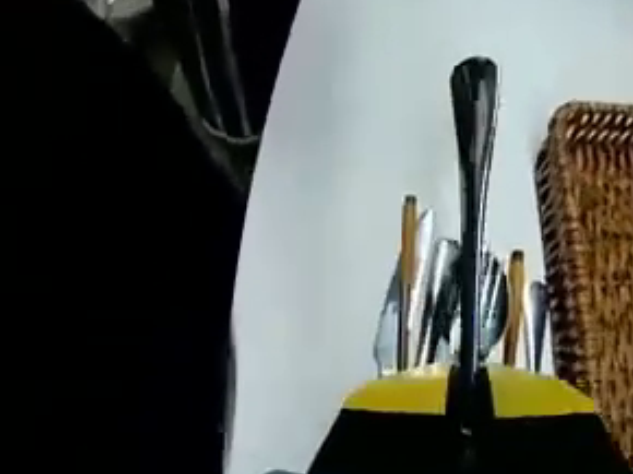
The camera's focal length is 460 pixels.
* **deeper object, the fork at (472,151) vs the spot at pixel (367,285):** The spot at pixel (367,285).
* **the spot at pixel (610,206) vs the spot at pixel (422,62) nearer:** The spot at pixel (610,206).
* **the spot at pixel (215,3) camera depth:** 498 mm.
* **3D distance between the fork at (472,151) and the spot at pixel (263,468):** 215 mm.
